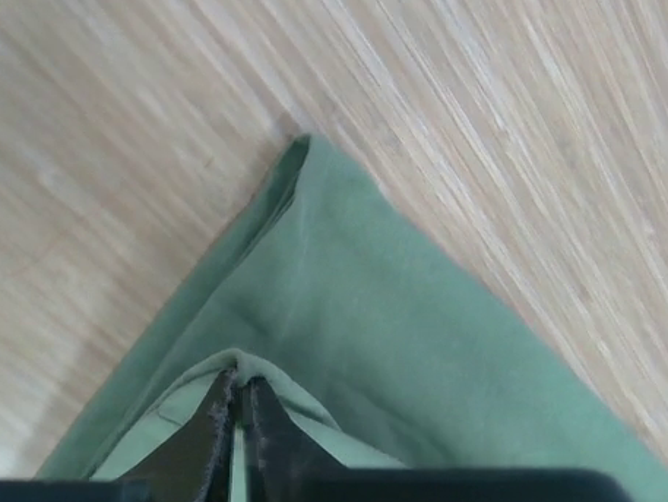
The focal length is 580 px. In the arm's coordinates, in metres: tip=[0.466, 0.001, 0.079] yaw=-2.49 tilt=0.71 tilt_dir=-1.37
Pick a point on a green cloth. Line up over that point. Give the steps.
Green cloth: pixel (332, 294)
Where the gripper would land: (181, 327)
Error right in the picture ≈ 0.060 m
Error up in the picture ≈ 0.008 m
Picture right, in the arm's axes = (cos(yaw), sin(yaw)) = (cos(-2.49), sin(-2.49)) = (-0.795, -0.606)
Picture up, in the arm's axes = (-sin(yaw), cos(yaw)) = (0.606, -0.795)
Move = error right * picture right + error up * picture up = 0.060 * (-0.795, -0.606) + 0.008 * (0.606, -0.795) = (-0.043, -0.043) m
New position = tip + move = (0.466, 0.001) + (-0.043, -0.043) = (0.423, -0.042) m
Length of the move = sqrt((-0.043)^2 + (-0.043)^2) = 0.061 m
Already lined up (within 0.02 m)? 0.061 >= 0.02, so no
